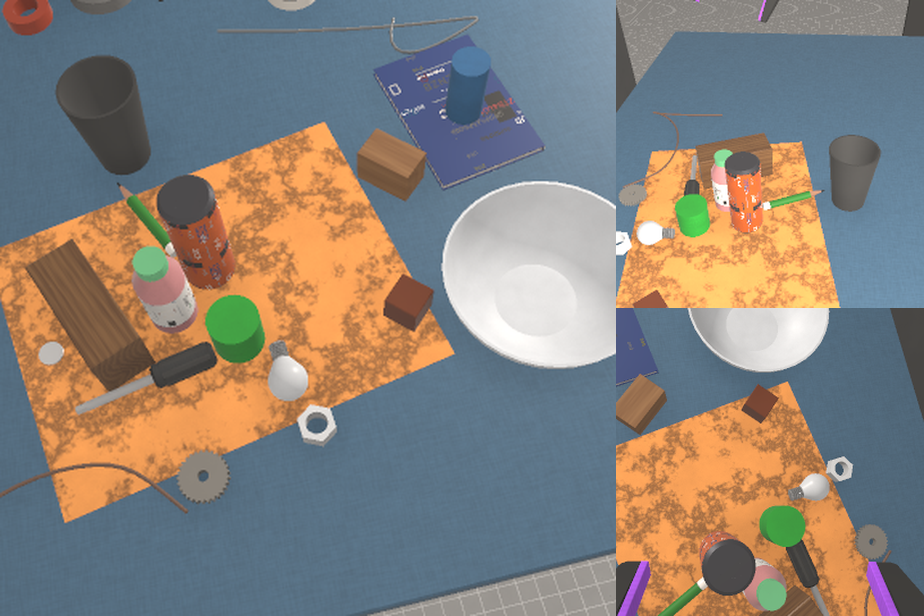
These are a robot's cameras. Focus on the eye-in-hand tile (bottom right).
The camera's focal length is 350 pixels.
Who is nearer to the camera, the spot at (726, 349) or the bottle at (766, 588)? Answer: The bottle at (766, 588)
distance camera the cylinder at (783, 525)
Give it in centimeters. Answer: About 44.3cm
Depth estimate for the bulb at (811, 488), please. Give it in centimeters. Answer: About 47.2cm
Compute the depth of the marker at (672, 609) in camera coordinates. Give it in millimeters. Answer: About 434mm
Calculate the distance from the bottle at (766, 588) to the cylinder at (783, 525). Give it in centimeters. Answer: About 9.2cm
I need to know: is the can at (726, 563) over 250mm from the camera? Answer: Yes
